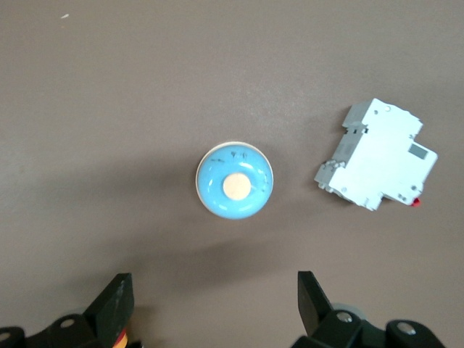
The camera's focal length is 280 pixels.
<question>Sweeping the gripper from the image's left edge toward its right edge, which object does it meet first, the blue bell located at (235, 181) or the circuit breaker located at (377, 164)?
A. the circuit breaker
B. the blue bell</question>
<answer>B.</answer>
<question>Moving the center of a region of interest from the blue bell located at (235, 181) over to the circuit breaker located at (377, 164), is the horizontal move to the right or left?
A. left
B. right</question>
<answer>B.</answer>
